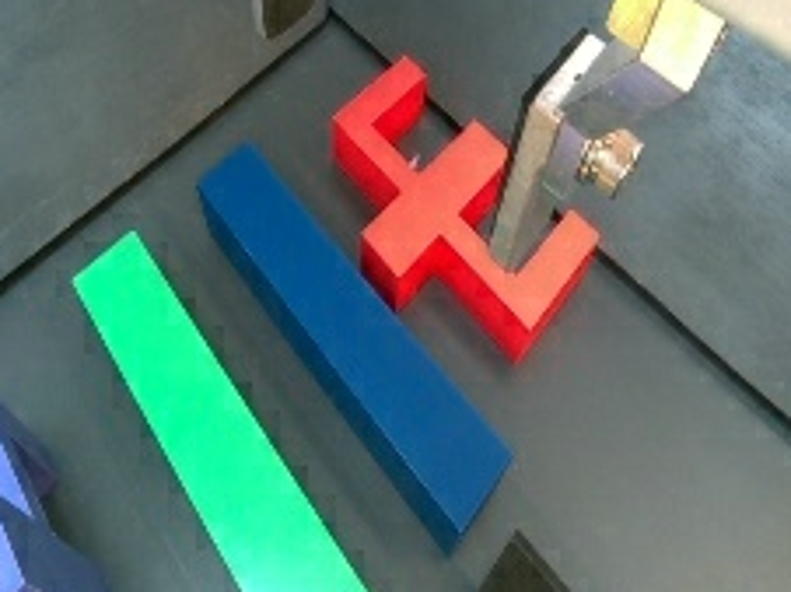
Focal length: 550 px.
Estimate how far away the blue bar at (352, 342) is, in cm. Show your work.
Real size: about 4.8 cm
Edge pixels: (313, 373), (390, 313)
Size in the image = sqrt((390 - 313)^2 + (373 - 313)^2) = 98 px
Depth = focal length * real size / size in the image = 550 * 4.8 / 98 = 26.9 cm
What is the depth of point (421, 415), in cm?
25.4
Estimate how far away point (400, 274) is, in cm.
29.7
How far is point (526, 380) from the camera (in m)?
0.300
